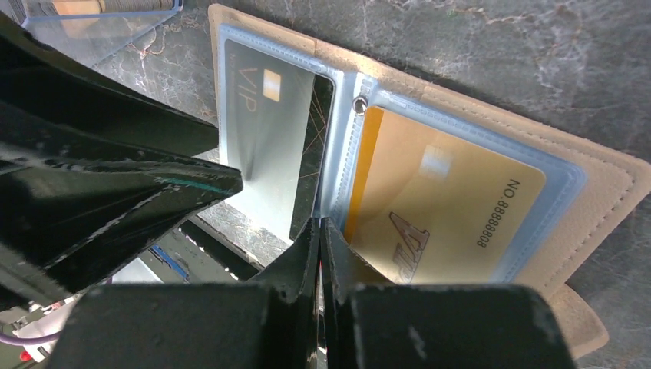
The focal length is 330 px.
Input: Find the displacement vector from the gripper fingertips to the gold card, in inches, with components along the camera axes, x right, y up, z backward.
Output: (1.5, 0.5, 1.8)
